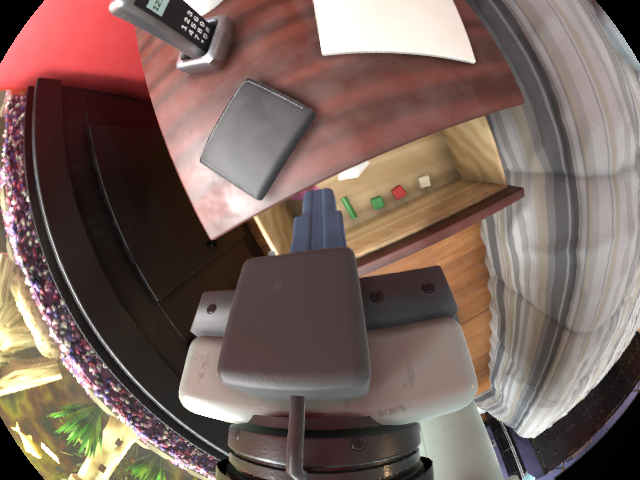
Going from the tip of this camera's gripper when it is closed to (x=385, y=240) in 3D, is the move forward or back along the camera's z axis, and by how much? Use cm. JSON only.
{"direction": "forward", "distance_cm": 14.5}

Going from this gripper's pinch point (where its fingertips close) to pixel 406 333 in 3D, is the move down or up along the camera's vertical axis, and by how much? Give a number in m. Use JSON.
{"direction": "down", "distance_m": 0.051}

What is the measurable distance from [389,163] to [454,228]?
21.3cm

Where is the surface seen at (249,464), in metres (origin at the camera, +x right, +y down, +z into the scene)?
(-0.017, 0.055, 0.032)

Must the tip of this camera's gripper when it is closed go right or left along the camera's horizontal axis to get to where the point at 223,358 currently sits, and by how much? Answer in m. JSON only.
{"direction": "left", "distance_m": 0.021}

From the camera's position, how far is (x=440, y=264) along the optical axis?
812 mm

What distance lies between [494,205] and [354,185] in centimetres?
26.9

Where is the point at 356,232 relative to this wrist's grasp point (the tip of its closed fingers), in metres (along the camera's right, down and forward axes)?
(0.066, 0.011, 0.248)

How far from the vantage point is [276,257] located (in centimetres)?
5.8

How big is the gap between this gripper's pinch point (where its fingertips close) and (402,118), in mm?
143

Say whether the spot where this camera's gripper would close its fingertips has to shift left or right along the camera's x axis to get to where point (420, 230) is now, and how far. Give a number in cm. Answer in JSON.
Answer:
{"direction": "right", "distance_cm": 14.2}

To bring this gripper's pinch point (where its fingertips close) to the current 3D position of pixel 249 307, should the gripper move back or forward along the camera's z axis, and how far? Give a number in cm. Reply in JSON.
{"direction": "back", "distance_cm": 10.9}

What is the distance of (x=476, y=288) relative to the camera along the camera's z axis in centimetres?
83.0

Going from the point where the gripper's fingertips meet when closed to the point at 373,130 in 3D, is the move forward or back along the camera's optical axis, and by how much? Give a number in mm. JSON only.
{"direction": "forward", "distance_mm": 51}

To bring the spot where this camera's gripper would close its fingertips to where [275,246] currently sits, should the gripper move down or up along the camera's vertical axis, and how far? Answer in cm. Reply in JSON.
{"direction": "down", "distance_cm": 3.4}

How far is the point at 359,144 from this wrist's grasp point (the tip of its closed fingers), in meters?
0.10

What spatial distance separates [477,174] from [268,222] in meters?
0.38

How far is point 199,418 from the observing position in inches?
10.77

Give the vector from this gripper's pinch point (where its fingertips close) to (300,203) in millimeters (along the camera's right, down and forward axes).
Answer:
(-42, -52, 299)

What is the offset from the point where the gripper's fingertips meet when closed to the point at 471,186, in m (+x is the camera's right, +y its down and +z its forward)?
(0.270, -0.071, 0.165)
